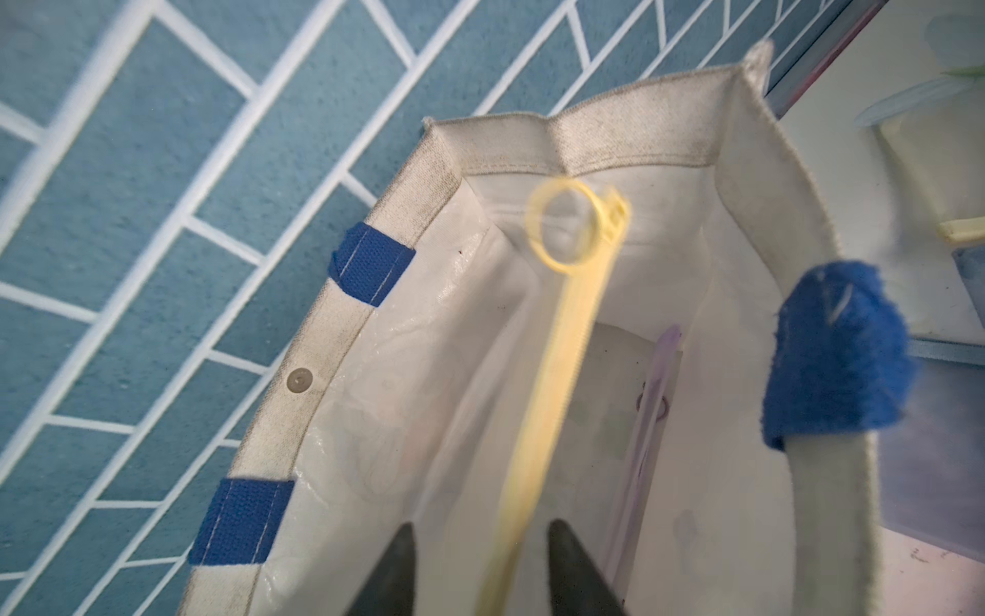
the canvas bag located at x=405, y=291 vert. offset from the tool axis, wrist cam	14 mm up.
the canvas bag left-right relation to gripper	Left.
